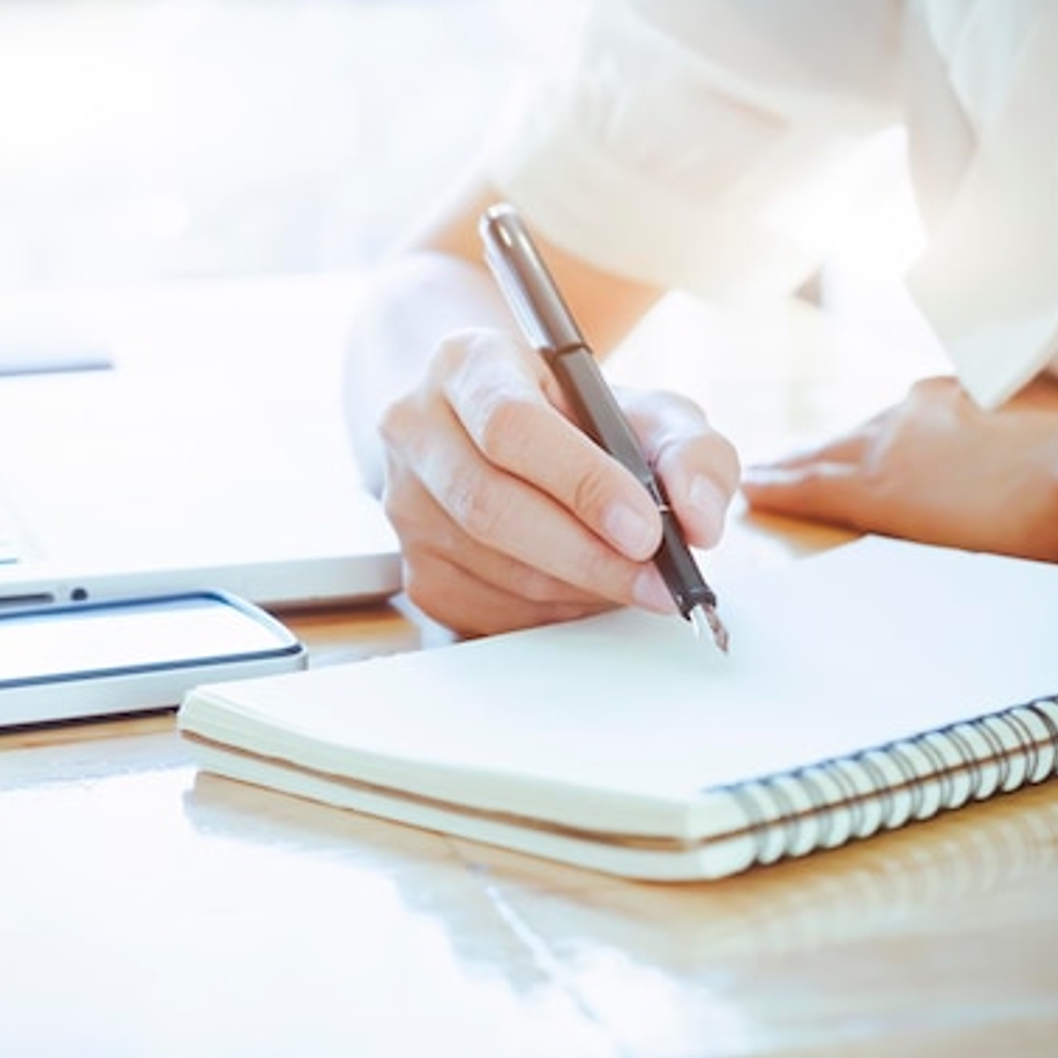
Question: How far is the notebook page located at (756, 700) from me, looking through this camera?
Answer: ~23.9 inches

